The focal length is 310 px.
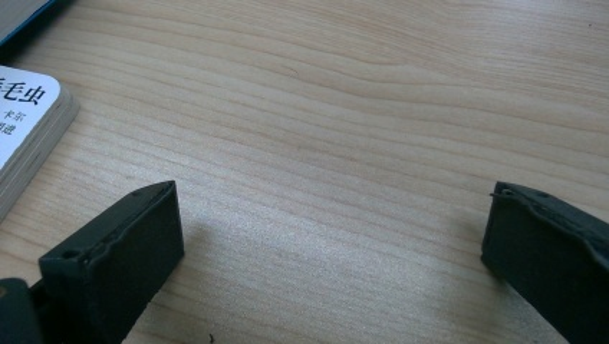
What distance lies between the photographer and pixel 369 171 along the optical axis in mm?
108

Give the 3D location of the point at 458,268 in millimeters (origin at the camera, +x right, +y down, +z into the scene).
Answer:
(47, 29, 94)

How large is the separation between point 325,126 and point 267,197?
0.113ft

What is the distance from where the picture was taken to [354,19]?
0.469ft

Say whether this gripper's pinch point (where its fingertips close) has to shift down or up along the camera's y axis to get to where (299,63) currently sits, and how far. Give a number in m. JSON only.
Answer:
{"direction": "up", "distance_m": 0.052}

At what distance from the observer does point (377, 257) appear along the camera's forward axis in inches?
3.75

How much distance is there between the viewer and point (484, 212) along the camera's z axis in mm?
101

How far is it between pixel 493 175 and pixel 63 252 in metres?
0.120

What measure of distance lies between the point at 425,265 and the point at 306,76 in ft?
0.274

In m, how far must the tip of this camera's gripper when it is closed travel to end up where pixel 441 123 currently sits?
0.049

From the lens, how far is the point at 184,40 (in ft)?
0.451

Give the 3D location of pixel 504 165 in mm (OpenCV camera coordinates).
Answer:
(71, -2, 109)

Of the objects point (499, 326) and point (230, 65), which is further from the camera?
point (230, 65)

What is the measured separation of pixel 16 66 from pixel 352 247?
15.6 centimetres

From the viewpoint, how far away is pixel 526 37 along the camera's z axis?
5.39 inches

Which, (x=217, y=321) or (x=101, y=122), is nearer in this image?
(x=217, y=321)

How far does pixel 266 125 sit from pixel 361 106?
0.122ft

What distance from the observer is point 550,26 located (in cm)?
14.0

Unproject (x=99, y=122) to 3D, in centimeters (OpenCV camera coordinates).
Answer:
(-7.8, -1.9, 11.8)

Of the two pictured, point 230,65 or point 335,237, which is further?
point 230,65

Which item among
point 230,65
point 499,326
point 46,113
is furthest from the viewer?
point 230,65

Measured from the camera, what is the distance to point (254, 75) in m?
0.128

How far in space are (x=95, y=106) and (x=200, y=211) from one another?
2.54 inches

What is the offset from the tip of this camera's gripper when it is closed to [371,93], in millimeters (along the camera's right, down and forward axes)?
(18, -37, 11)

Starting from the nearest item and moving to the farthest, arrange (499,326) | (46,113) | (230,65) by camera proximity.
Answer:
(499,326), (46,113), (230,65)

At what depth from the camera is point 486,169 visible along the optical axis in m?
0.108

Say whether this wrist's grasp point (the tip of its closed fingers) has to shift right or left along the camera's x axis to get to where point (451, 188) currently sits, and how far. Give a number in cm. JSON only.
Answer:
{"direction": "right", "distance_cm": 4.1}
